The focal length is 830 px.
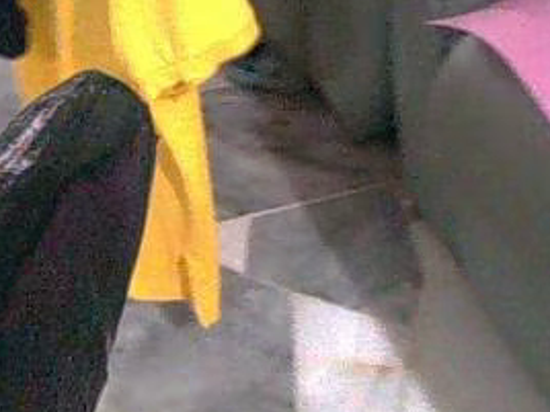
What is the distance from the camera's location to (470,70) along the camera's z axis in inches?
26.41

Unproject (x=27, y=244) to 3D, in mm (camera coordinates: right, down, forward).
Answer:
(-20, 3, 70)

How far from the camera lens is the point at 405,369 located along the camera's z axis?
0.942 metres

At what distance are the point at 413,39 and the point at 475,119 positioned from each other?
0.492ft

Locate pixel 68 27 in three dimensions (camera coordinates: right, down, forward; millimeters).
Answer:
(-179, -156, 730)

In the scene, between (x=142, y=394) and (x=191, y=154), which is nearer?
(x=191, y=154)

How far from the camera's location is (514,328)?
0.824 meters

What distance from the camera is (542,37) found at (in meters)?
0.636

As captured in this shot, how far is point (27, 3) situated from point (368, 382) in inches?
20.82

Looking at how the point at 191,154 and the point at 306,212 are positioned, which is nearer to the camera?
the point at 191,154

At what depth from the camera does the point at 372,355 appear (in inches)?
37.68

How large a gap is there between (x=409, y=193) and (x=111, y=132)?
1054 mm

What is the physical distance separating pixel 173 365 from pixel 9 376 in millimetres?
921

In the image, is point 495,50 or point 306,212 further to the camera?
point 306,212

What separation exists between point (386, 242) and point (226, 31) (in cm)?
51.5

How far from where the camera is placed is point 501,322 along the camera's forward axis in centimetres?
85.0

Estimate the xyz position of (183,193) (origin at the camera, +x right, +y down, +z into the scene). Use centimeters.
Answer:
(-8.4, -1.3, 79.0)

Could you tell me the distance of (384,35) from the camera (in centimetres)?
92.4

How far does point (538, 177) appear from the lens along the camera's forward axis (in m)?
0.623

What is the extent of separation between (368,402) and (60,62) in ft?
1.561

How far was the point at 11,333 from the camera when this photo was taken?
0.224 ft
